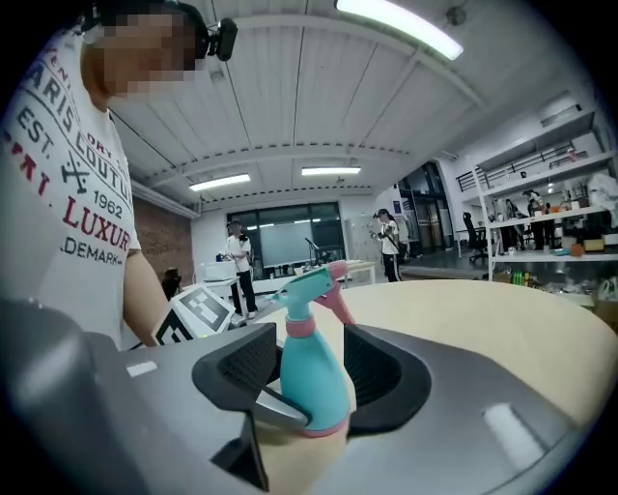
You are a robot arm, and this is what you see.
[request] If you stretched a string from pixel (348,163) straight to pixel (323,168), how long would it be?
[reply] 0.84 m.
[request] Which is more close to camera, pixel (348,163) or pixel (193,236)?
[reply] Pixel (348,163).
[request] I'd like the distance from the camera to pixel (317,160).
[reply] 2.76 m.
[request] Range to pixel (270,167)?
[reply] 2.81 m.
[request] From the viewpoint of this shot, is pixel (245,265) under 4 m away?
[reply] Yes.
[request] Give the depth of pixel (238,171) relative to the camera.
[reply] 2.70 m.
[request] how far away is pixel (323,168) from the camera in this shot
[reply] 2.53 m.
[request] How far does pixel (193,236) sit from pixel (245,265)?
[reply] 2.91 m.
